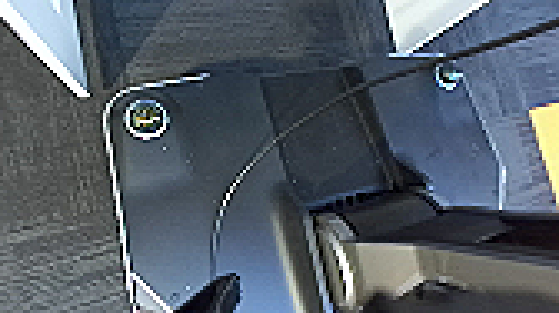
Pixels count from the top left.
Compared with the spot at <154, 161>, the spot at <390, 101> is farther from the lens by 0.135 m.
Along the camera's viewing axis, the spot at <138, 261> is 0.365 m out.
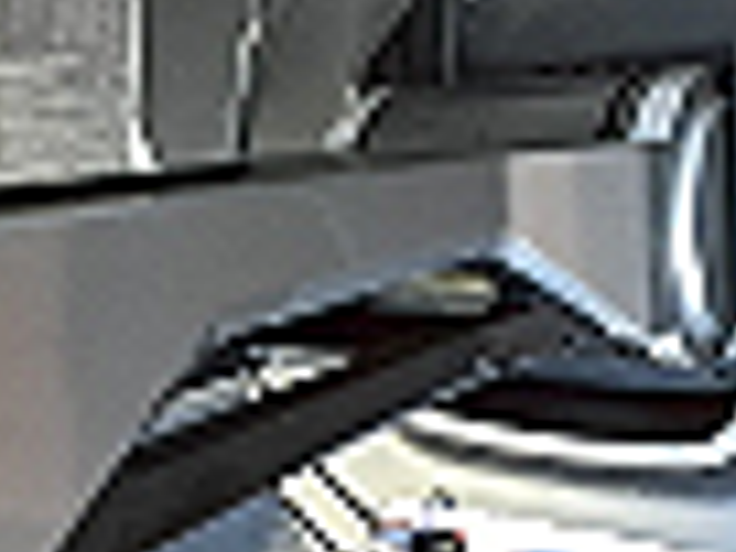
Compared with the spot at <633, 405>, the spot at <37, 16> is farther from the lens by 0.680 m.
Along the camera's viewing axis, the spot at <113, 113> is 1.106 m out.
